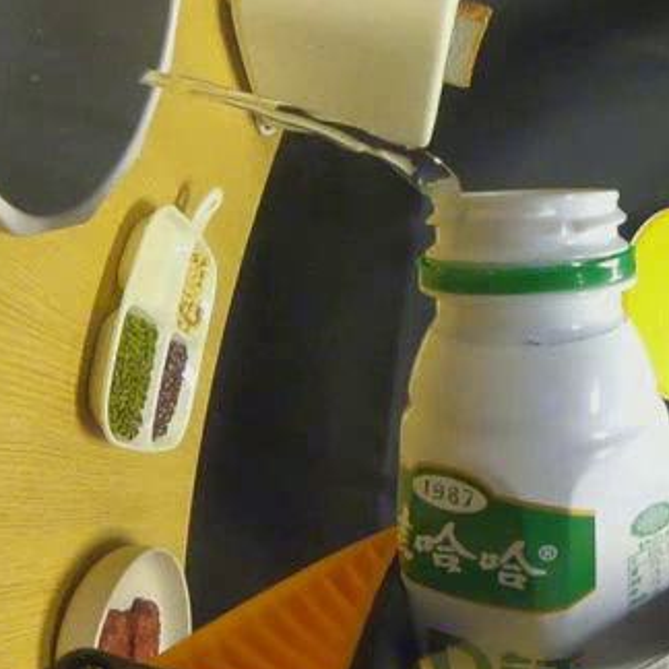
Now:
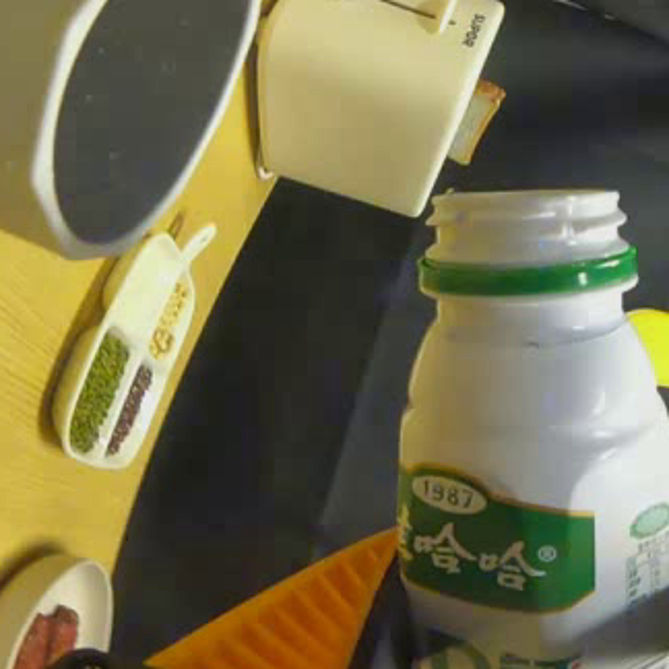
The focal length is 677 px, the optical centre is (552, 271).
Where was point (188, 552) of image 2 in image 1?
[257, 523]
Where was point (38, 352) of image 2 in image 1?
[63, 346]
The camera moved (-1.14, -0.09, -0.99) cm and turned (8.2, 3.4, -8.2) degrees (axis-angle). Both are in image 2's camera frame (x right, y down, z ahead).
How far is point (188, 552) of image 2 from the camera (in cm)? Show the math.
In image 1: (257, 523)
Lens distortion: too large to triangulate
Estimated depth ≈ 56.6 cm
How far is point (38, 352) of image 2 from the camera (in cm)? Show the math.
In image 1: (63, 346)
Lens distortion: too large to triangulate
Estimated depth ≈ 24.3 cm
